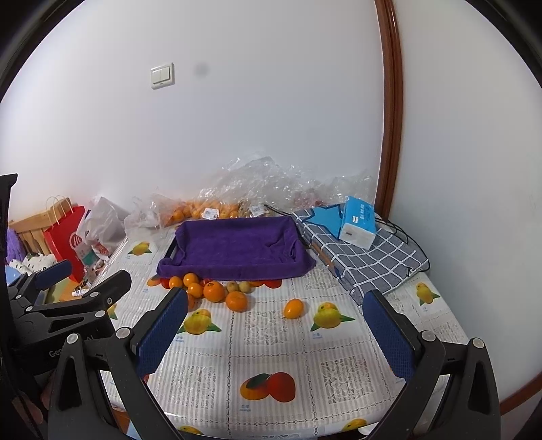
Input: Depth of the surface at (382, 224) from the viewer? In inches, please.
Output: 23.4 inches
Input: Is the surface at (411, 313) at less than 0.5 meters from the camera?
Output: yes
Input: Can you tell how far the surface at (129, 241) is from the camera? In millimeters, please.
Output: 568 millimeters
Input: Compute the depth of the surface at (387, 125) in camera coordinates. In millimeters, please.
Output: 613 millimeters
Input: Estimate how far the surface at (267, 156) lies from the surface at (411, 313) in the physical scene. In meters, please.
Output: 0.632 meters
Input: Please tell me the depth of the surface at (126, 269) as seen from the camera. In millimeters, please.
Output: 463 millimeters
